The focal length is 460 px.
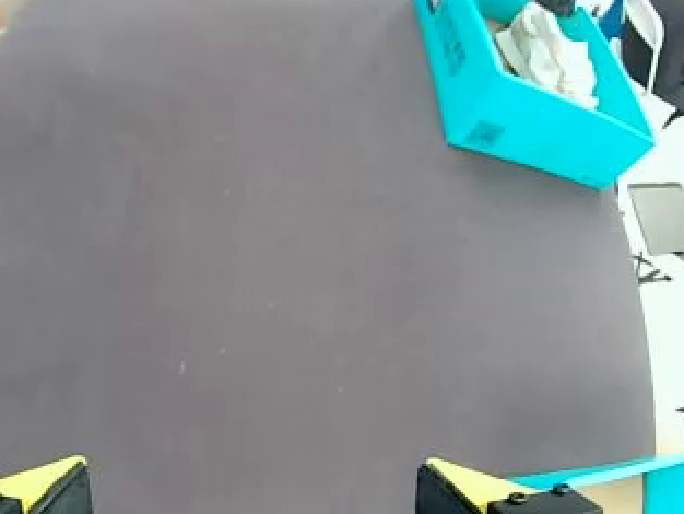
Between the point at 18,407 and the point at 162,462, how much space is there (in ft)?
0.48

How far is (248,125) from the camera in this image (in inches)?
20.31

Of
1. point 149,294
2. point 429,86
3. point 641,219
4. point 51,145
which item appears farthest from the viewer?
point 641,219

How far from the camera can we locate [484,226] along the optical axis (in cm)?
55.0

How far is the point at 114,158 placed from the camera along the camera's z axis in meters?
0.45

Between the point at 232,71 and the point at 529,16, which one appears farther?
the point at 529,16

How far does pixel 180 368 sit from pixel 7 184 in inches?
11.37

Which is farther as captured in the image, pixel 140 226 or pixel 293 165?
pixel 293 165

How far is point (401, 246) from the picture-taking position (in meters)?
0.50

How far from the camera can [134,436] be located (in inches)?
13.71

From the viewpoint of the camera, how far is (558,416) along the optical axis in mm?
476

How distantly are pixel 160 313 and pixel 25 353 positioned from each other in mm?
139

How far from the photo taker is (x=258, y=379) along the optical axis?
1.318 ft

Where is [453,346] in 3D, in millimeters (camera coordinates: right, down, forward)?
(120, 92, 471)

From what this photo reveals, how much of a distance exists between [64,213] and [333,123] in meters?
0.33

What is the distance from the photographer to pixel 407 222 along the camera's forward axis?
20.41 inches

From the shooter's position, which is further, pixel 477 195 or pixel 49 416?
pixel 477 195

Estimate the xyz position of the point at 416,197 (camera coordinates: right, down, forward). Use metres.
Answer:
(0.089, -0.070, 0.537)

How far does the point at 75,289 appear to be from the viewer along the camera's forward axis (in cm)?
38.4

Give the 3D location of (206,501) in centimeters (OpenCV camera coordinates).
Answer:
(-11.1, 21.1, 34.4)

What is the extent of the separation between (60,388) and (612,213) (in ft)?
2.57

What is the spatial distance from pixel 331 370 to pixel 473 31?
17.58 inches

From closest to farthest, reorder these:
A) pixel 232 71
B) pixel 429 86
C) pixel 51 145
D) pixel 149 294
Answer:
pixel 149 294, pixel 51 145, pixel 232 71, pixel 429 86
